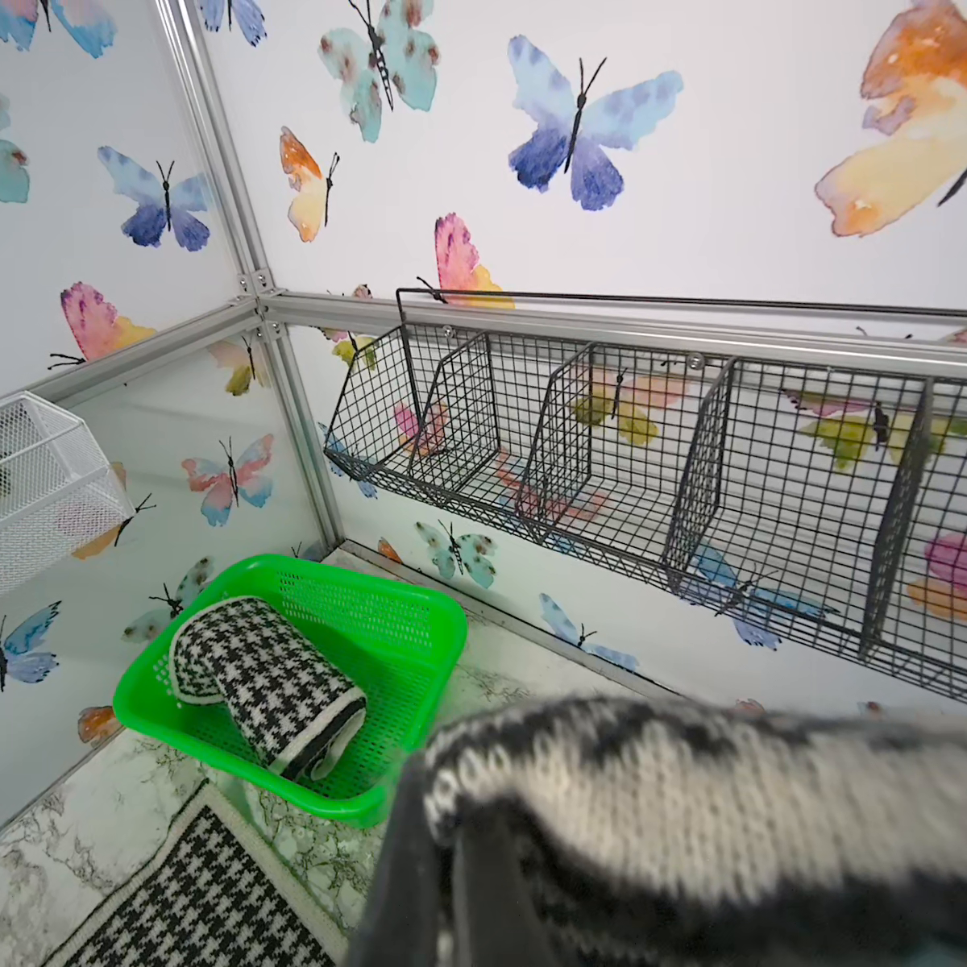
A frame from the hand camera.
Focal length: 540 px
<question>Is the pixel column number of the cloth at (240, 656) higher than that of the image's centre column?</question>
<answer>no</answer>
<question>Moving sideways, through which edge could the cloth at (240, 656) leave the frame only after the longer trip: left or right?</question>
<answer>right</answer>
